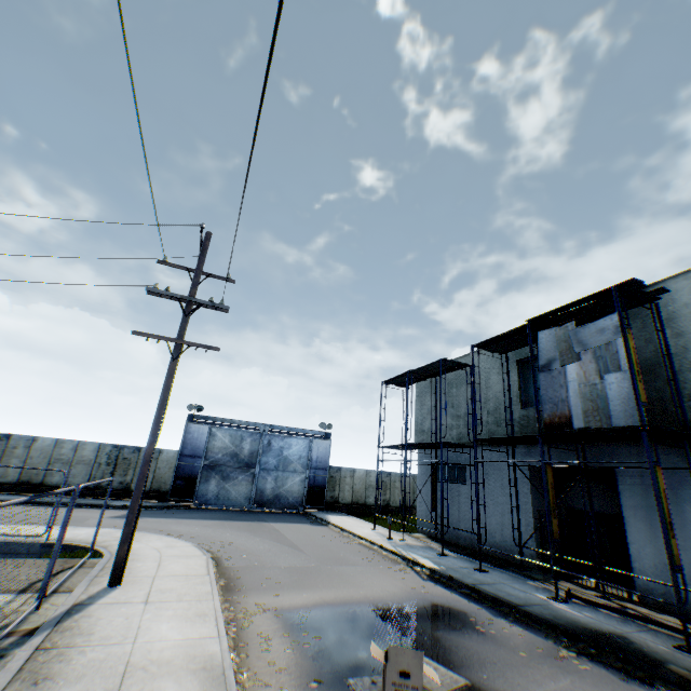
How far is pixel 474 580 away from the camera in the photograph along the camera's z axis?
11.4 meters

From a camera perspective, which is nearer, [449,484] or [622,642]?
[622,642]

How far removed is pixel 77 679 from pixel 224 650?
2.00 meters

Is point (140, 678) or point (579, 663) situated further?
point (579, 663)

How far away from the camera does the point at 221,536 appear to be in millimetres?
15547

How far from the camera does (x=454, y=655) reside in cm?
667

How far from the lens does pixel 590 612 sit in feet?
30.3

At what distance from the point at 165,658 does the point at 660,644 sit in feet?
33.2

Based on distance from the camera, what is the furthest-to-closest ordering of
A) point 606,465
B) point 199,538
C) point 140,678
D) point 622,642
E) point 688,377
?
point 199,538 > point 606,465 > point 688,377 > point 622,642 > point 140,678

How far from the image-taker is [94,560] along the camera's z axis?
31.8 ft

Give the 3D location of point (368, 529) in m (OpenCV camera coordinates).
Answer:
(1.35, 10.67, 20.03)

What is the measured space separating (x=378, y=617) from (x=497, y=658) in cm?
263

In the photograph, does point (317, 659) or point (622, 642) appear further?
point (622, 642)

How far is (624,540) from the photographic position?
1265 centimetres

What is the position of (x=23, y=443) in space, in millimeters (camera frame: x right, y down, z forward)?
(-20434, 6195, 21906)

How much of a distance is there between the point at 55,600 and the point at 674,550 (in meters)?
13.6

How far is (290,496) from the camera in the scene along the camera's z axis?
27.2 metres

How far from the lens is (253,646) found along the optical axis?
634 cm

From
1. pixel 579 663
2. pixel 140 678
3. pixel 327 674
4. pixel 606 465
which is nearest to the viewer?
pixel 140 678

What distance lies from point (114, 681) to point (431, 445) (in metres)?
15.7

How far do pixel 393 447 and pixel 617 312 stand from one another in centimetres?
1426

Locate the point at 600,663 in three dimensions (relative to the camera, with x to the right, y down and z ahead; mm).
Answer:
(5113, 6367, 6918)

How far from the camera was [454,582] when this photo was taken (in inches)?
448
